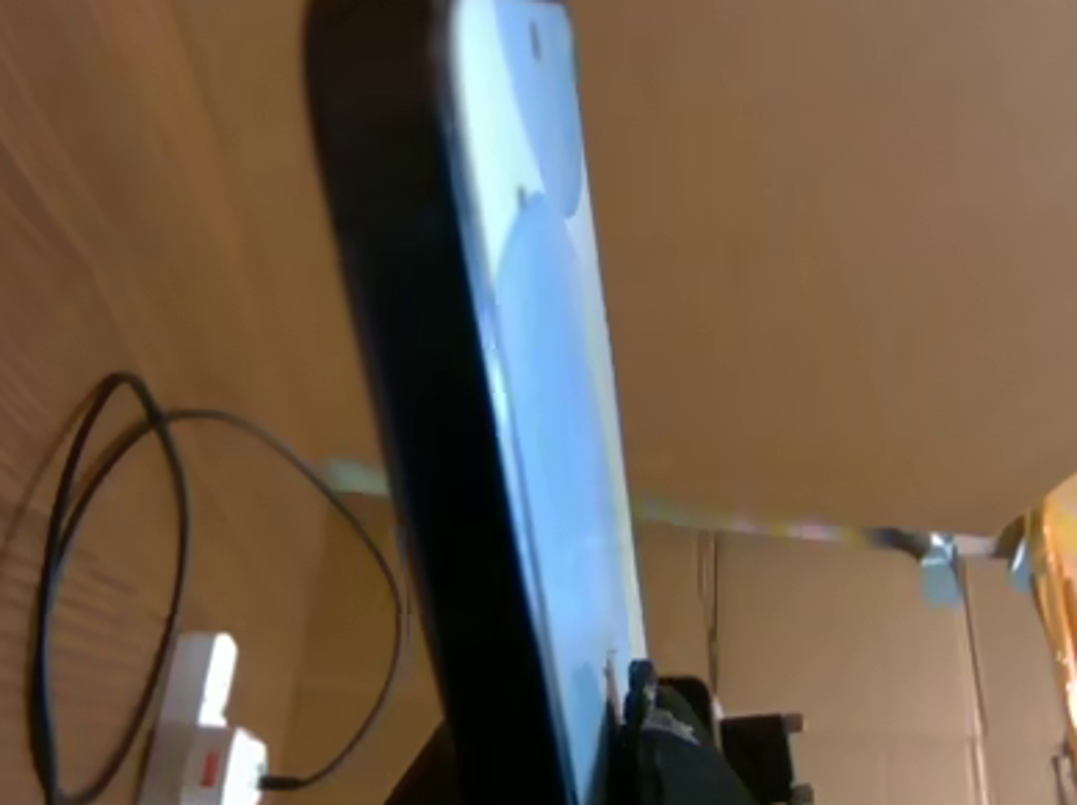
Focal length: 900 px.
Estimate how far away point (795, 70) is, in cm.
48.3
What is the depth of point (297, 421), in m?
0.815
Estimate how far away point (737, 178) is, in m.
0.559
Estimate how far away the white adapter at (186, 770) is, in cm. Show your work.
Real size ≈ 6.5 cm
Edge pixels: (147, 761), (260, 787)
Size in pixels = √((260 - 147)² + (787 - 761)²) = 116 px
Distance from the camera = focal length · real size / size in pixels = 900 · 6.5 / 116 = 50.4 cm
